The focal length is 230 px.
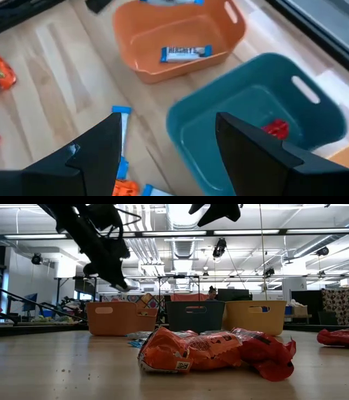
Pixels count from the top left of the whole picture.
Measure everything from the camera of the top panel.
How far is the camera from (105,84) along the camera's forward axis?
415 mm

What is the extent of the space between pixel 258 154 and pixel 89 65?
414mm

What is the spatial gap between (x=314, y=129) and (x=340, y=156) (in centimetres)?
5.4

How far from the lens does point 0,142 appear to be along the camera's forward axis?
377 millimetres

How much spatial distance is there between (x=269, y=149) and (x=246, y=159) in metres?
0.013

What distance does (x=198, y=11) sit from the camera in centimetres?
45.1

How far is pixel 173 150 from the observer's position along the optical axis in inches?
14.46

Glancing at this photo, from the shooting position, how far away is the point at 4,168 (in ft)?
1.182

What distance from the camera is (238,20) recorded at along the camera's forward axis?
1.242 ft

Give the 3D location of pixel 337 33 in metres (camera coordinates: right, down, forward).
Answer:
(1.006, -0.400, 1.466)

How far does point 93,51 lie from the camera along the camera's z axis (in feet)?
1.458

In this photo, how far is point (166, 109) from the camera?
394mm

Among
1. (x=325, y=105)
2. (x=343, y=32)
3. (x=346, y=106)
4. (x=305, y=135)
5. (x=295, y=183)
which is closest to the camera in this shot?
(x=295, y=183)

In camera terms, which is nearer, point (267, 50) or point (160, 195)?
point (160, 195)

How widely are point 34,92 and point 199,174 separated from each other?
0.335 meters

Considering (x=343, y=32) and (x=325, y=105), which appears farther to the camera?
(x=343, y=32)

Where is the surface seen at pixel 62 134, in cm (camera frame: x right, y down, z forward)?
(-19.7, 6.3, 38.1)
